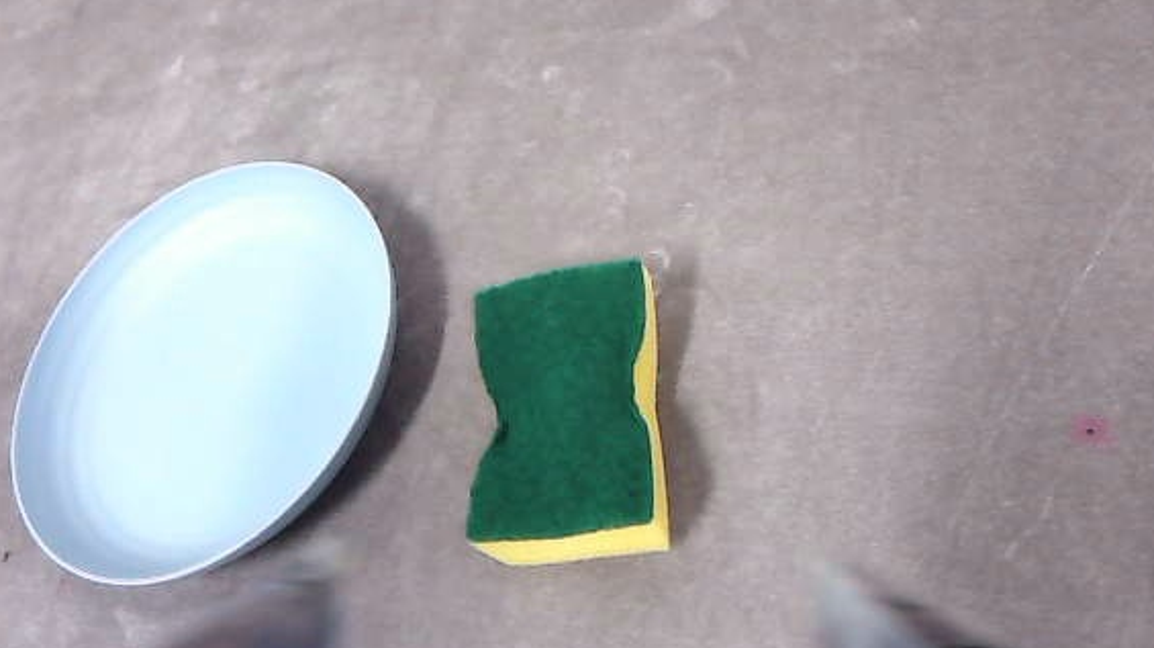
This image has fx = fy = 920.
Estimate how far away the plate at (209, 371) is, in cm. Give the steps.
Physical size ≈ 19.7 cm
Edges: (68, 569), (342, 185)
Apparent size = √((342 - 68)² + (569 - 185)²) = 472 px
Distance = focal length · physical size / apparent size = 920 · 19.7 / 472 = 38.4 cm
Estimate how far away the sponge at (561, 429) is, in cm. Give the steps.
Physical size ≈ 10.3 cm
Edges: (552, 271), (570, 561)
Apparent size = √((570 - 552)² + (561 - 271)²) = 291 px
Distance = focal length · physical size / apparent size = 920 · 10.3 / 291 = 32.6 cm
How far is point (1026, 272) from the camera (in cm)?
30.5
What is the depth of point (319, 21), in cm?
49.8
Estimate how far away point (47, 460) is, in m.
0.424
